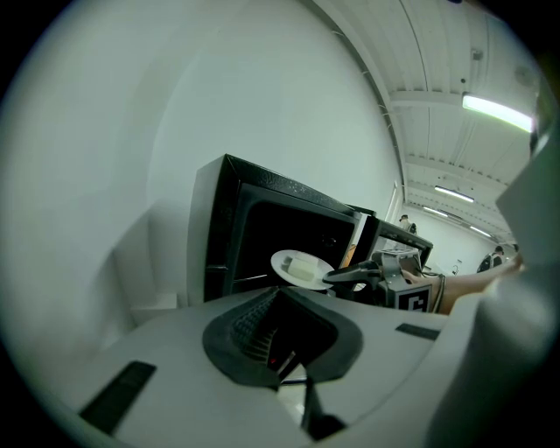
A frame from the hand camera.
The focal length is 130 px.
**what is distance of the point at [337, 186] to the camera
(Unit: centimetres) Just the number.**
107.4

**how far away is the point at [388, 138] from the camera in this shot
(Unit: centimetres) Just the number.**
158.5

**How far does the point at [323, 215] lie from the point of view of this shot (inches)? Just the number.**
8.4

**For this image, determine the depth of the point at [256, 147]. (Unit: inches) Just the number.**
22.5

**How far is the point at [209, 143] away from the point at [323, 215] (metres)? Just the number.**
0.527

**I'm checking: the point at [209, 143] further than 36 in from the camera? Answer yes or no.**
No

